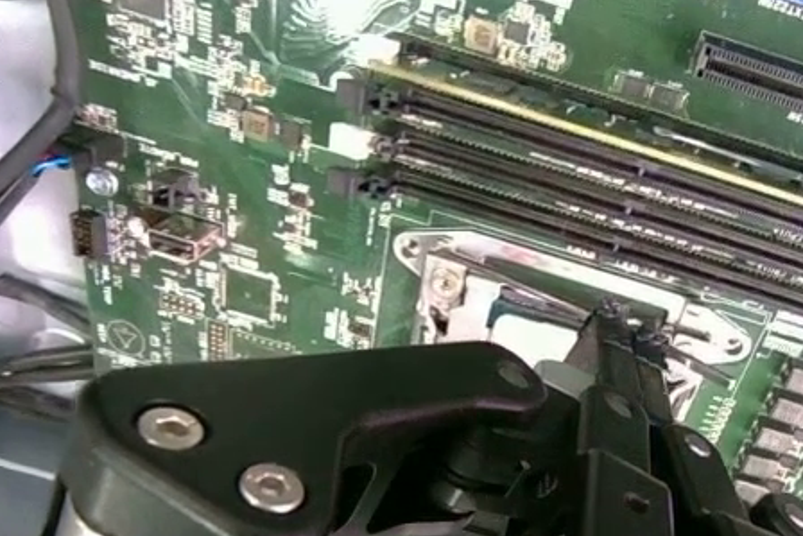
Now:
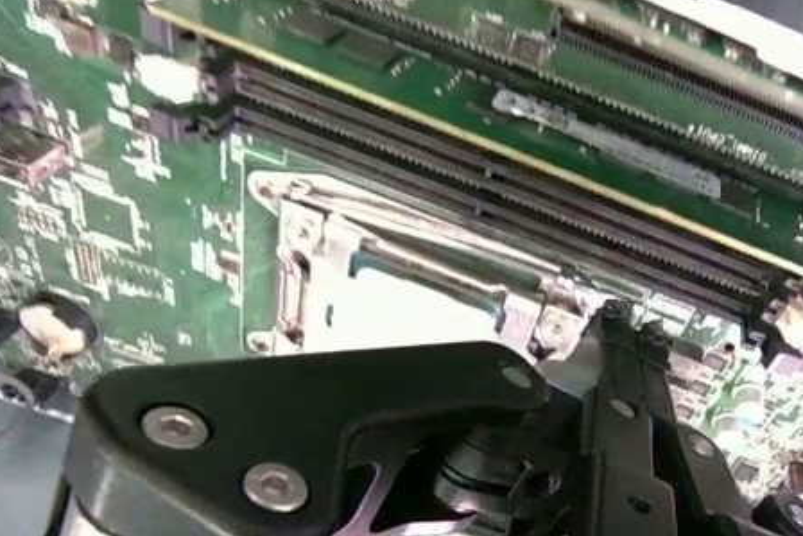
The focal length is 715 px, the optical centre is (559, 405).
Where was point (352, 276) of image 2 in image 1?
[489, 326]
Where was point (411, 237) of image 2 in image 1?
[548, 282]
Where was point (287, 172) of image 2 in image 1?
[432, 231]
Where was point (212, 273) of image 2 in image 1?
[343, 339]
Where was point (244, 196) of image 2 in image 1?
[387, 259]
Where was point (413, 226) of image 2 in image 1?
[550, 271]
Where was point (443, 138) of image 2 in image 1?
[586, 183]
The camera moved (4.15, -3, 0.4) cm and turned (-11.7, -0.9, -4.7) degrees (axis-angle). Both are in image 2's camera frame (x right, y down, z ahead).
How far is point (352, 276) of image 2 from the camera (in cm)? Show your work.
Match in image 1: (489, 326)
Lens distortion: small
With the camera's turn undone = (489, 326) rotated by (11.7, 0.9, 4.7) degrees = (511, 168)
Shift in x = 511 - 352 = 159 px
Pixels from centre = 511 - 559 = -48 px
Depth = (focal length * move right - pixels from centre * move ahead) / shift = (715 * 4.15 - (-48) * 0.4) / 159 = (2967.25 - (-19.2)) / 159 = 2986.45 / 159 = 18.8 cm
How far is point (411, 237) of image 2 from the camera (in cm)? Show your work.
Match in image 1: (548, 282)
Lens distortion: small
With the camera's turn undone = (548, 282) rotated by (11.7, 0.9, 4.7) degrees = (576, 124)
Shift in x = 576 - 411 = 165 px
Pixels from centre = 576 - 559 = 17 px
Depth = (focal length * move right - pixels from centre * move ahead) / shift = (715 * 4.15 - 17 * 0.4) / 165 = (2967.25 - 6.8) / 165 = 2960.45 / 165 = 17.9 cm
